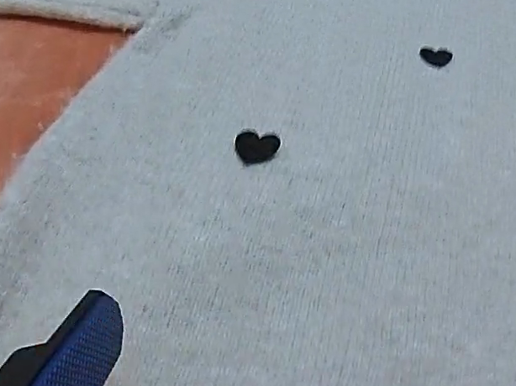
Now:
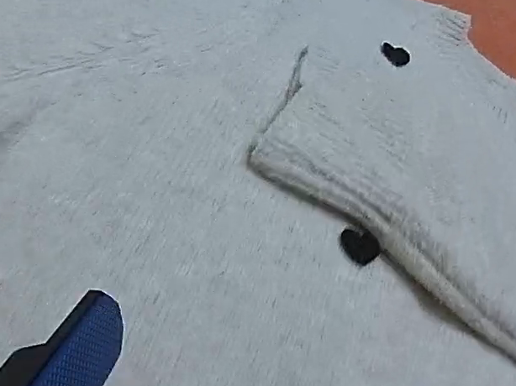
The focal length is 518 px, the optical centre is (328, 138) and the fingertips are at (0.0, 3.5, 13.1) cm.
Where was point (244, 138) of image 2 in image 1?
[331, 15]
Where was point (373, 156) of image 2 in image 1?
[428, 15]
